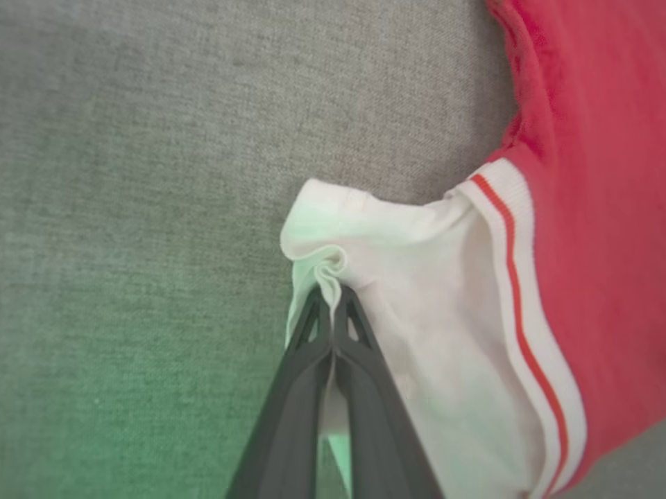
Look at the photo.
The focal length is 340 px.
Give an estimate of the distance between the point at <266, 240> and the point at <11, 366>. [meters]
0.067 meters

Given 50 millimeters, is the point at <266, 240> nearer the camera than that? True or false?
false

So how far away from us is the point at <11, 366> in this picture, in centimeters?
7.9 centimeters

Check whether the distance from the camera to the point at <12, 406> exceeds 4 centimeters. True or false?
true

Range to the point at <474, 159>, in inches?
4.5 inches

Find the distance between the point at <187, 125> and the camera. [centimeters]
8.8 centimeters

